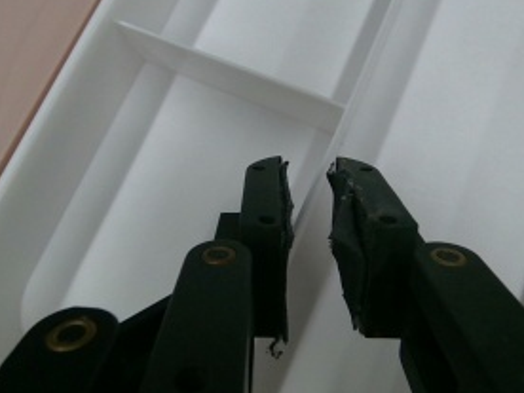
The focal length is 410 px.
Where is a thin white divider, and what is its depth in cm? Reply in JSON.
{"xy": [310, 109], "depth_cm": 15.9}
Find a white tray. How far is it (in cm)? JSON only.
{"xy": [464, 65], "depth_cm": 17.3}
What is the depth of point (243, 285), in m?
0.06
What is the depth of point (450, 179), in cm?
16.4
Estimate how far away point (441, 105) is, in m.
0.17
